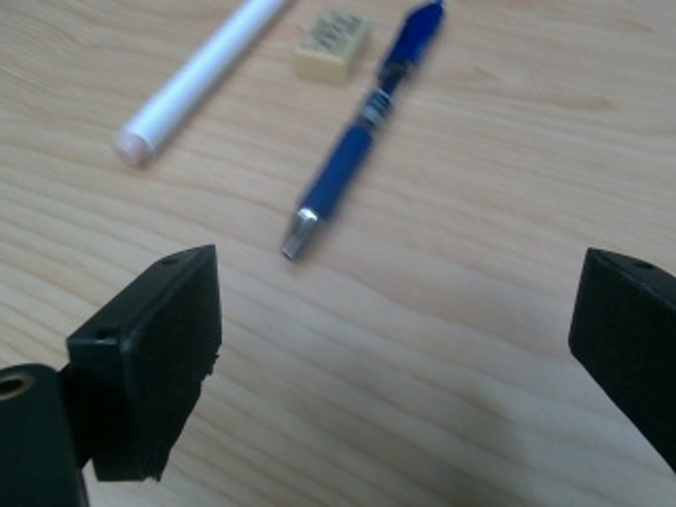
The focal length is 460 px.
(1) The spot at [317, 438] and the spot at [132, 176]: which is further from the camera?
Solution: The spot at [132, 176], it's more distant.
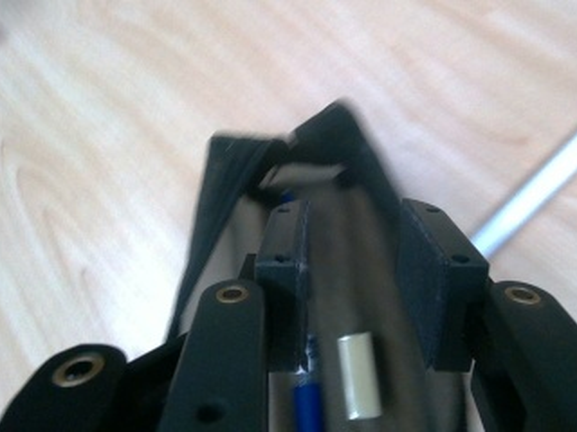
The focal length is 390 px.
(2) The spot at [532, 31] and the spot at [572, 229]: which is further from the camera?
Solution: The spot at [532, 31], it's more distant.
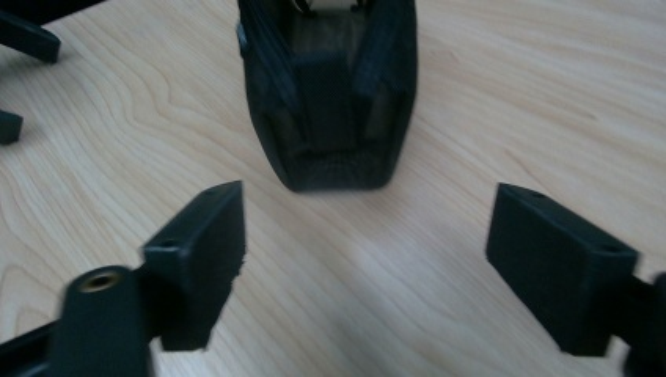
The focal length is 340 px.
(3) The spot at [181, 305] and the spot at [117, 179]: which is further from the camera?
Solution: The spot at [117, 179], it's more distant.
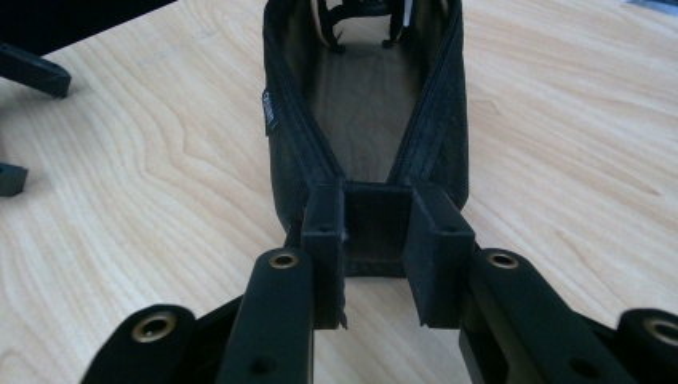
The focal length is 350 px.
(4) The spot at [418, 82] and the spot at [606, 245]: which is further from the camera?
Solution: The spot at [418, 82], it's more distant.
